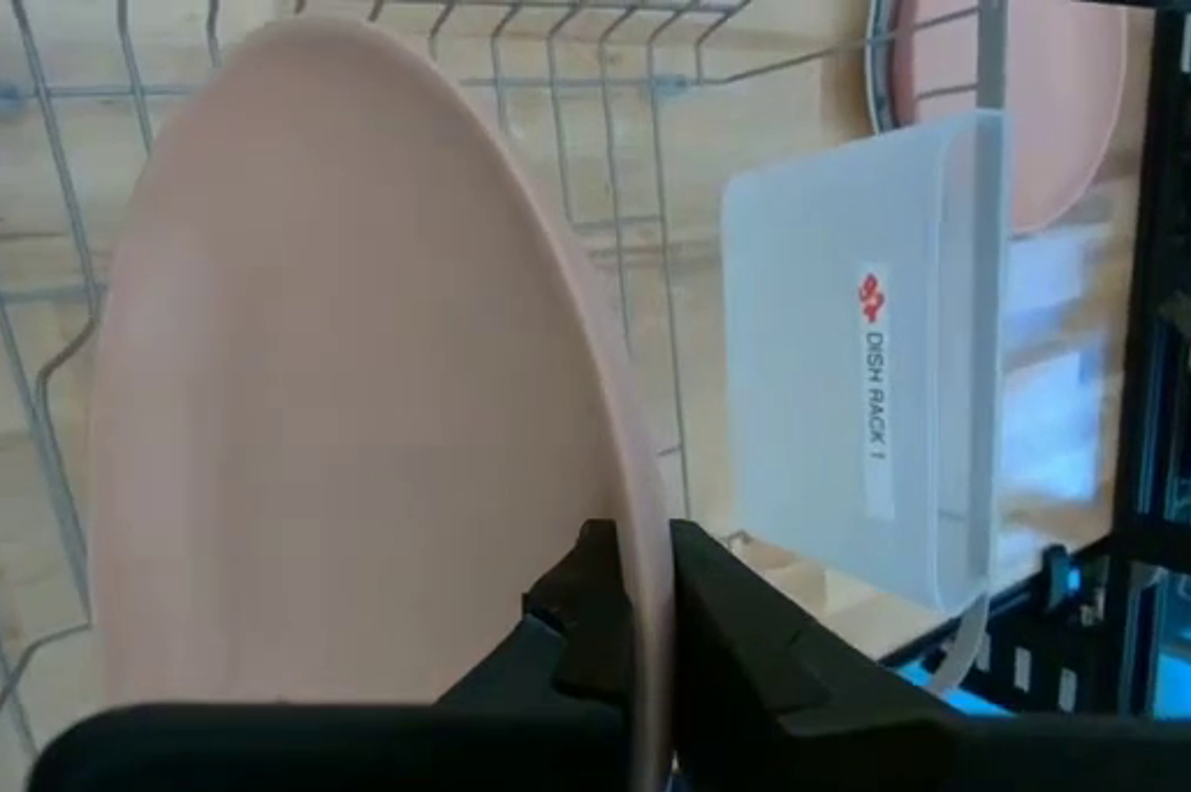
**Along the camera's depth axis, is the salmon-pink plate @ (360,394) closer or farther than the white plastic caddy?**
Closer

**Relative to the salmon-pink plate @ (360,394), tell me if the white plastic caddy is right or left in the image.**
Right

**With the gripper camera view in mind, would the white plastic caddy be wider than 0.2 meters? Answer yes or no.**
No

